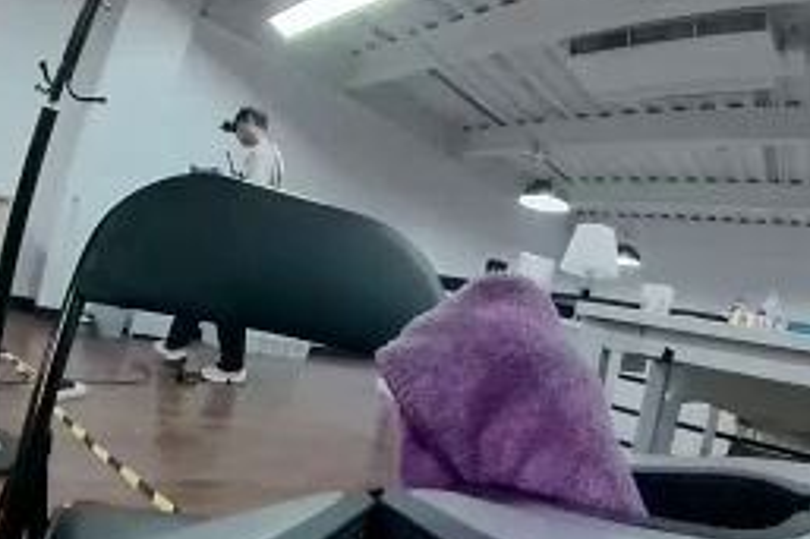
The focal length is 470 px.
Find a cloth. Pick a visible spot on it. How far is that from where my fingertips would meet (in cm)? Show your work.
Where the fingertips would meet: pixel (395, 483), depth ≈ 11.0 cm
Cloth: pixel (505, 401), depth ≈ 12.0 cm
Ahead = object depth - fingertip depth = 12.0 - 11.0 = 1.0 cm
Right of the fingertips ≈ 3.0 cm
Down from the fingertips ≈ -1.7 cm
Straight-line distance = √(ahead² + right² + down²) = √(1.0² + 3.0² + (-1.7)²) = 3.6 cm
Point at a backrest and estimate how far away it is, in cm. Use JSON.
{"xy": [237, 260], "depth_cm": 51.9}
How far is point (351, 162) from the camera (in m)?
4.410
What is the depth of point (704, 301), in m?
4.429
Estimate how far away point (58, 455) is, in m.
1.218
